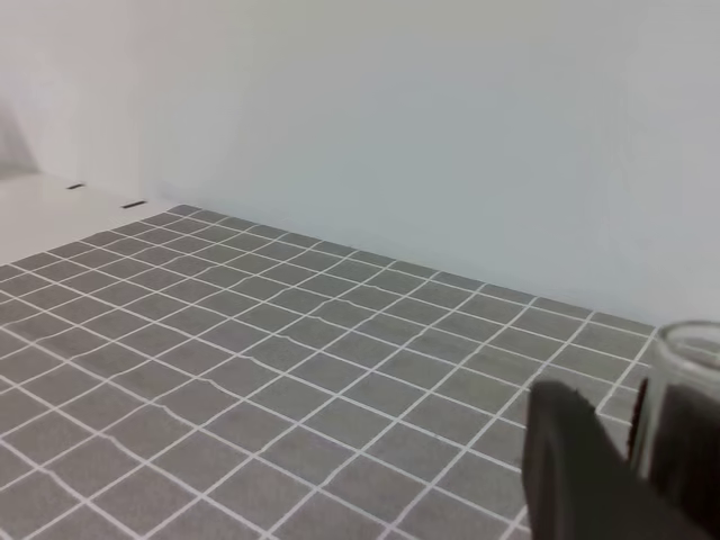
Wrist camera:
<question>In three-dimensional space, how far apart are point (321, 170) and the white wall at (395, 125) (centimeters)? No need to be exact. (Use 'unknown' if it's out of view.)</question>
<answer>11</answer>
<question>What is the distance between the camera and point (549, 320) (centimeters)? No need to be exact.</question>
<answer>54</answer>
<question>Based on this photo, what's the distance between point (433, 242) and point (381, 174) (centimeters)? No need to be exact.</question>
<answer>8</answer>
